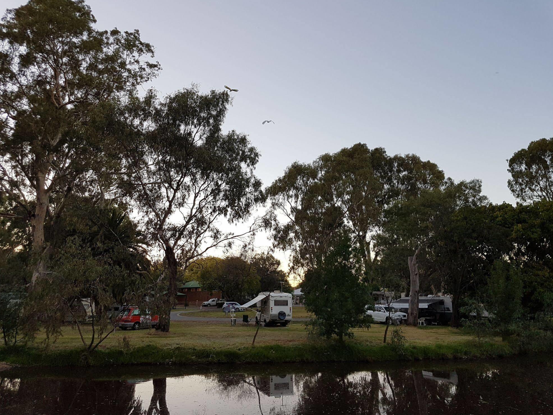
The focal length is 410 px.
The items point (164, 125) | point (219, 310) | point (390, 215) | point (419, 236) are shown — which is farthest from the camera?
point (219, 310)

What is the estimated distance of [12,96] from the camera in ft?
90.9

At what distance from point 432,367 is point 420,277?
2208 centimetres

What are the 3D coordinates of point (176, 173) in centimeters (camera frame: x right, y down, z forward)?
(-601, -202, 2496)

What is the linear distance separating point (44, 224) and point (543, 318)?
1292 inches

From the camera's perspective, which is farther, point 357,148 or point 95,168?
point 357,148

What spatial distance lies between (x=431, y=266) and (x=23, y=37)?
34753 millimetres

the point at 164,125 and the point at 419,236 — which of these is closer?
the point at 164,125

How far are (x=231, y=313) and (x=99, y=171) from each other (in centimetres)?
1746

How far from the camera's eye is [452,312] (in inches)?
1278

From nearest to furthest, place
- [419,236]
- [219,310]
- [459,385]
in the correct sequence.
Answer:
1. [459,385]
2. [419,236]
3. [219,310]

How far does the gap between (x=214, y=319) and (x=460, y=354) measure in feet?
69.1

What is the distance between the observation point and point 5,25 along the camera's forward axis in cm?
2647

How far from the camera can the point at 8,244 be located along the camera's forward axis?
54355 mm

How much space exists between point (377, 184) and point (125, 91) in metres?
23.4

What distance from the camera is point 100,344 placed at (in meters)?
18.3

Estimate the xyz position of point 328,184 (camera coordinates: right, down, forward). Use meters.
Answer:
(4.81, -2.10, 38.41)

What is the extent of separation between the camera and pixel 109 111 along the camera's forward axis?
76.5 ft

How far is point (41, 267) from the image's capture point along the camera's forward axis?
21.4m

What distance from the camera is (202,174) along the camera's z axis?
83.7 feet

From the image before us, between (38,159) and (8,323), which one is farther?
(38,159)

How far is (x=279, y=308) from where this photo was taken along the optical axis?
29.3 meters

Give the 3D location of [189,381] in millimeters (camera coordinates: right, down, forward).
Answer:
(-3061, 6092, 14511)
